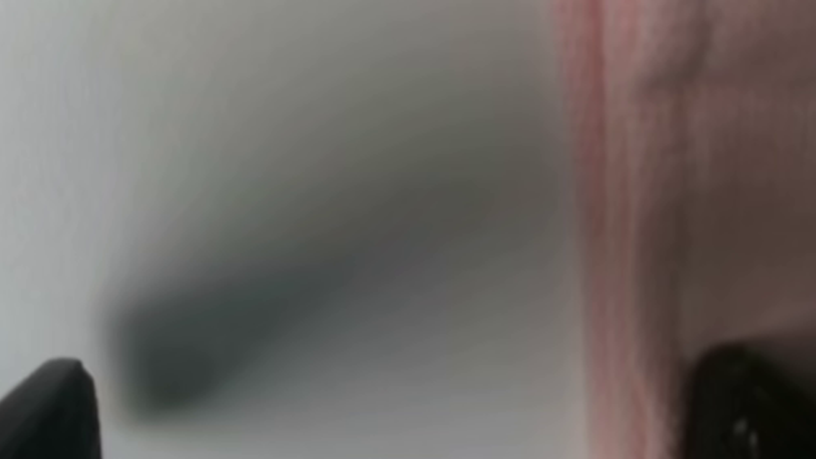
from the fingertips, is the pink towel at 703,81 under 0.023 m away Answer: no
